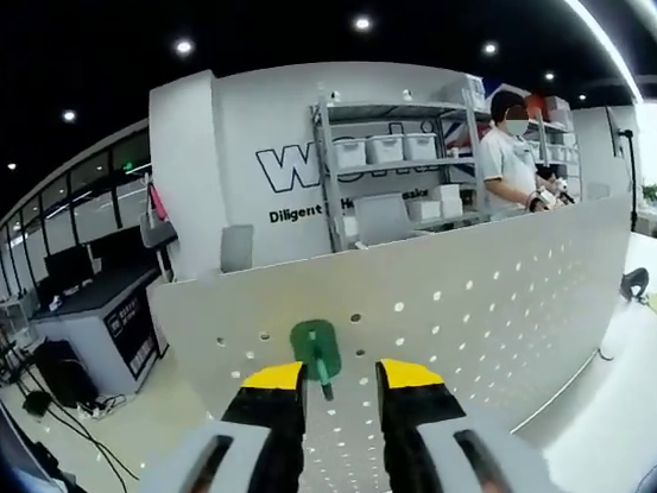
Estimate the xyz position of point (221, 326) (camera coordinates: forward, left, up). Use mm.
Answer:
(126, 60, -44)

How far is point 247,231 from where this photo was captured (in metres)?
1.941

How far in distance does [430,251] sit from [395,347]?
0.065 m

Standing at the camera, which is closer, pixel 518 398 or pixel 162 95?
pixel 518 398

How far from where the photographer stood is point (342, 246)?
6.916 ft

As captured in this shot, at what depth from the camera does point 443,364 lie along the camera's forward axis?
6.25 inches

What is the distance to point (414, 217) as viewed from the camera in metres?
2.352

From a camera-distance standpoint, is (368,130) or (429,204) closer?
(429,204)

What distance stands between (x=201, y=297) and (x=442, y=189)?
245.7 cm

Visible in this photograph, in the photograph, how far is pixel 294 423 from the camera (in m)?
0.073

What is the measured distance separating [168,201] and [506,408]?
259.9 centimetres

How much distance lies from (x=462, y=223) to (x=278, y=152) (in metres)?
2.117

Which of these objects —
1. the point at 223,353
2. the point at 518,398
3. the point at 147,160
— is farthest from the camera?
the point at 147,160

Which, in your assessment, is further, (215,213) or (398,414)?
(215,213)

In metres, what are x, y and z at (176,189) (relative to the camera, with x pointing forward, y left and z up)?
(2.011, 1.436, 0.533)

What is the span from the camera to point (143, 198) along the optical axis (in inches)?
100.03

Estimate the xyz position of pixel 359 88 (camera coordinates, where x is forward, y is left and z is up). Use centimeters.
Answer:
(236.4, -32.8, 174.4)

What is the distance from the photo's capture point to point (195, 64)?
6.368 ft

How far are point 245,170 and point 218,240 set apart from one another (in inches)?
29.65

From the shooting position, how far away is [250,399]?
0.282 feet

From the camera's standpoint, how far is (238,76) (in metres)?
2.118

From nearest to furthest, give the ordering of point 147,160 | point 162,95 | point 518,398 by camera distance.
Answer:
point 518,398 < point 162,95 < point 147,160

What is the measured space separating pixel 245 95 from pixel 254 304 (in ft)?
8.991
